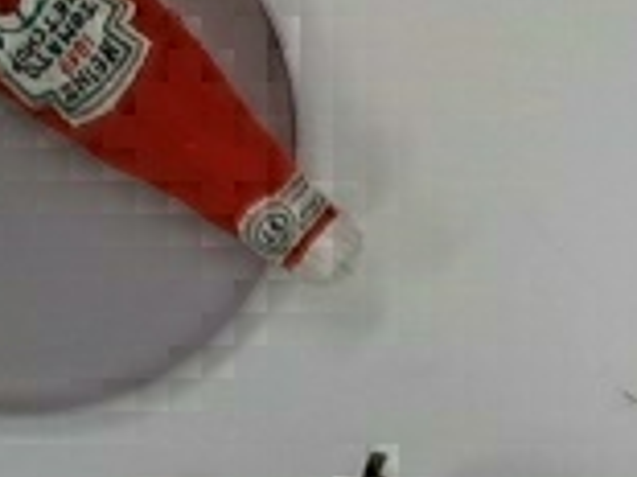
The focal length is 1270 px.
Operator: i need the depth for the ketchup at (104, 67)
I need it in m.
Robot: I'd estimate 0.497 m.
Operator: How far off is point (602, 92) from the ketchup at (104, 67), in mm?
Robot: About 214 mm apart.
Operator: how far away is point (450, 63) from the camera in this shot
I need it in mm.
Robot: Roughly 548 mm from the viewpoint.
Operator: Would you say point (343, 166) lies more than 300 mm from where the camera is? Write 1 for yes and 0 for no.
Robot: 1
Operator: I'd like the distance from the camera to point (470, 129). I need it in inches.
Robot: Around 21.6 in.
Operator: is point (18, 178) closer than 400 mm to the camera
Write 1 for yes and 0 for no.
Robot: 0
